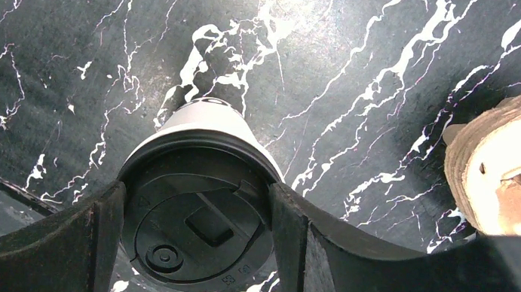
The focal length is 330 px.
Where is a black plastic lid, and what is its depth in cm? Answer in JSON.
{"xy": [196, 177], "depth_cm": 13.5}
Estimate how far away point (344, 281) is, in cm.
7.1
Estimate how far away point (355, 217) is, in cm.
30.4
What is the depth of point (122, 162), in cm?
28.5
